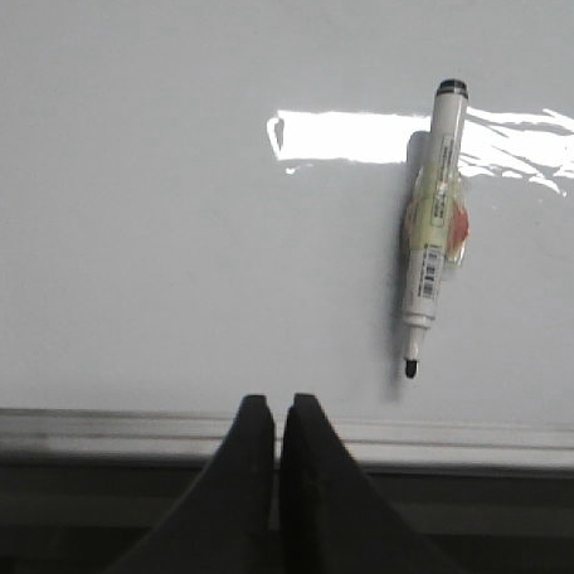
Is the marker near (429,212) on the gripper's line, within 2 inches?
No.
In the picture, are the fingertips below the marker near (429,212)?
Yes.
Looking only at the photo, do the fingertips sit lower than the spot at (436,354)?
Yes.
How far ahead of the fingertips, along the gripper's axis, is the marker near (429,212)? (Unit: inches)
6.8 inches.
